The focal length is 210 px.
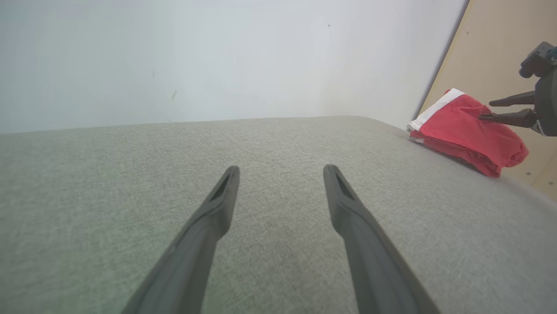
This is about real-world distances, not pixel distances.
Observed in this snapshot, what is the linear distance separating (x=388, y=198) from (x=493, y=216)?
13.4 centimetres

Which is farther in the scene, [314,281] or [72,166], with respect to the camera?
[72,166]

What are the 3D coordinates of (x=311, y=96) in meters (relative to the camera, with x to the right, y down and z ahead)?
(0.098, -0.216, 0.646)

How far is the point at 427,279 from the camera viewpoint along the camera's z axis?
4.85 inches

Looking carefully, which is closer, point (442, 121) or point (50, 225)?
point (50, 225)

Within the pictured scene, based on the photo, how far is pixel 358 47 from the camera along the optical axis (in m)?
0.664

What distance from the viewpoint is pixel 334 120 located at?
359 millimetres

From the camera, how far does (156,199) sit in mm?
124

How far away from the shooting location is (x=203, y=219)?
0.243ft

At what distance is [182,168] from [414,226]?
0.182 meters

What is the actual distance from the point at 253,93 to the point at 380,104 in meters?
0.640

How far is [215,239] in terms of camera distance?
78mm

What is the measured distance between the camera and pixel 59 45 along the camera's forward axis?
27.8 cm

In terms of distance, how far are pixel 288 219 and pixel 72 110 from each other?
40.9cm

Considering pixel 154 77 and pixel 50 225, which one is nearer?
pixel 50 225

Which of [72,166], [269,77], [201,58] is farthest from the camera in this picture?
[269,77]

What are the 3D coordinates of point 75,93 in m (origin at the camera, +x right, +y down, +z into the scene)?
(-0.324, -0.115, 0.315)

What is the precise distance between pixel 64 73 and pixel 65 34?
5.5 cm

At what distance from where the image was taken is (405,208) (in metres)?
0.177

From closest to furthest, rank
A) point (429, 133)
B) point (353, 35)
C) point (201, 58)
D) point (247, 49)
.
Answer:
point (429, 133)
point (201, 58)
point (247, 49)
point (353, 35)

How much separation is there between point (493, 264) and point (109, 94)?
1.738 ft

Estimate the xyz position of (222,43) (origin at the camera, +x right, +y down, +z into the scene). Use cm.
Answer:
(-11.6, -24.9, 41.9)

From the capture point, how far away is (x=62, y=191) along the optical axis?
11.4cm
